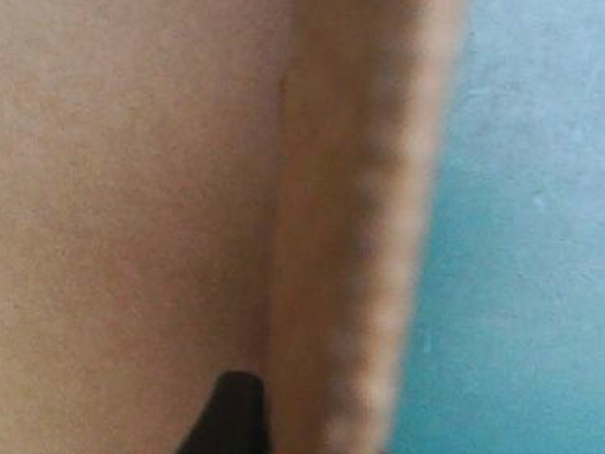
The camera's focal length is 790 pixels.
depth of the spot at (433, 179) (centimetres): 19
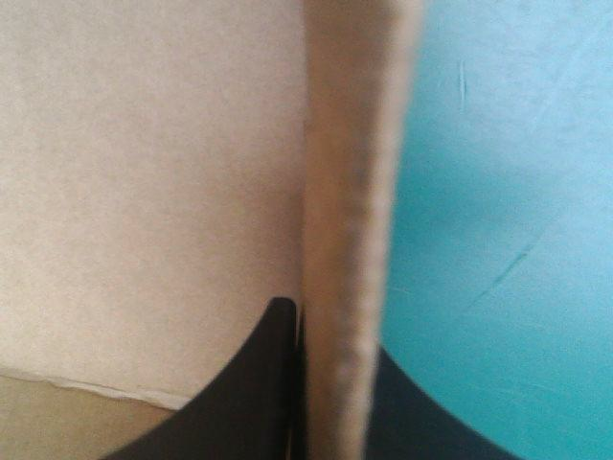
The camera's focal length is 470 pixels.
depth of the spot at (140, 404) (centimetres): 18
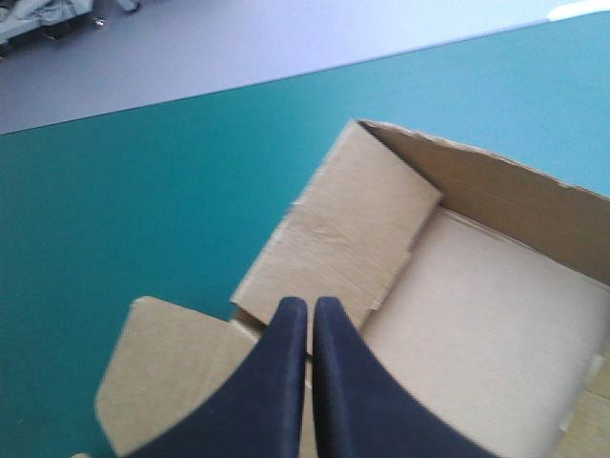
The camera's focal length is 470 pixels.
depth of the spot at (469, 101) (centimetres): 48
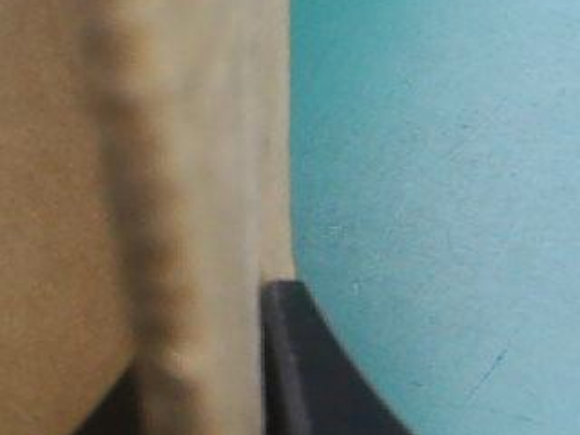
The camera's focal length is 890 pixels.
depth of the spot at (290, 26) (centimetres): 46
